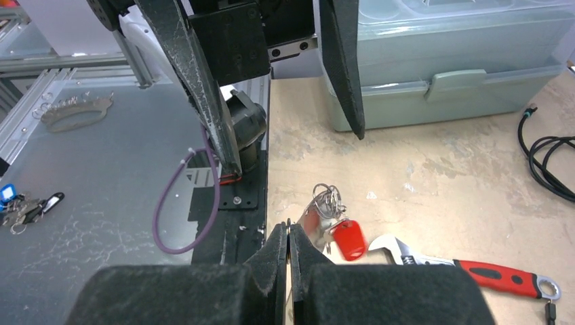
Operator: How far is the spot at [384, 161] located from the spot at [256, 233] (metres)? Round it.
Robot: roughly 0.27 metres
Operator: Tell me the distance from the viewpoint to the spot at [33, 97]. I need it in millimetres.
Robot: Its depth is about 693 millimetres.
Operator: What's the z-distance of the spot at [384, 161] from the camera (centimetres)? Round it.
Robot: About 55 centimetres.
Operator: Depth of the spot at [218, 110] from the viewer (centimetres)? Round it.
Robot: That's 15 centimetres.
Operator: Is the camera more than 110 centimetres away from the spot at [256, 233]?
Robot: no
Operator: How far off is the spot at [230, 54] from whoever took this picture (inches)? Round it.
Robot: The camera is 7 inches from the spot at [230, 54].
